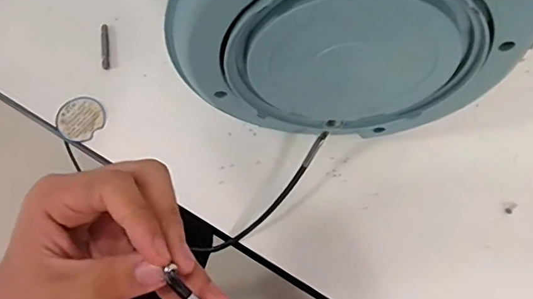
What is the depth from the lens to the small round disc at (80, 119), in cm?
45.2
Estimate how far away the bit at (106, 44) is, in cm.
48.0
